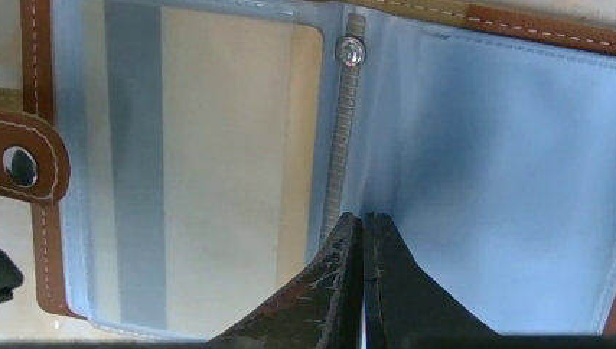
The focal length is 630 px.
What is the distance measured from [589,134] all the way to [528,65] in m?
0.021

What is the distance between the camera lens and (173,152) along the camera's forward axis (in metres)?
0.159

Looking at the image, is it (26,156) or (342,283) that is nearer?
(342,283)

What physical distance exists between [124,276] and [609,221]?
0.415ft

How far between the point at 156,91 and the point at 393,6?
0.061 m

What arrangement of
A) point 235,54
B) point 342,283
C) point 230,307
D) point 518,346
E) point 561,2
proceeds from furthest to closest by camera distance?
point 230,307, point 235,54, point 561,2, point 342,283, point 518,346

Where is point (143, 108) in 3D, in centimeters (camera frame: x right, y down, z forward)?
(-3.9, -1.6, 15.7)

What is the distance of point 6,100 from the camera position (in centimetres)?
16.7

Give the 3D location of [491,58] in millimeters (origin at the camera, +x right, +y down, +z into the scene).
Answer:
(40, -25, 132)

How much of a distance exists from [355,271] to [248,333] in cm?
3.4

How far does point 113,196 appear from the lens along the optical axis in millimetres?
169

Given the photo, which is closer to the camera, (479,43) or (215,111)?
(479,43)

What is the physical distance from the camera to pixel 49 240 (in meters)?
0.181

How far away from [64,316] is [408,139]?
0.119m

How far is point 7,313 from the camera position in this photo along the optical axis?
0.201 metres

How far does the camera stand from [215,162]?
0.158 meters

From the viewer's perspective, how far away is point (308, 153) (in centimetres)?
15.1

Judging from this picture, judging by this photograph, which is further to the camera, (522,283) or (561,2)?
(522,283)

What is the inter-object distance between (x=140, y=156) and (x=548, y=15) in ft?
0.340

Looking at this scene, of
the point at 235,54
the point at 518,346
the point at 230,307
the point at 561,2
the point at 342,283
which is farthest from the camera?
the point at 230,307

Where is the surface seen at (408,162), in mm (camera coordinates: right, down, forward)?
(24, -3, 145)

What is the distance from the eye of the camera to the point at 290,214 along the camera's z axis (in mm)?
158

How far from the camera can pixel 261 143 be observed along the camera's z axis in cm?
15.3
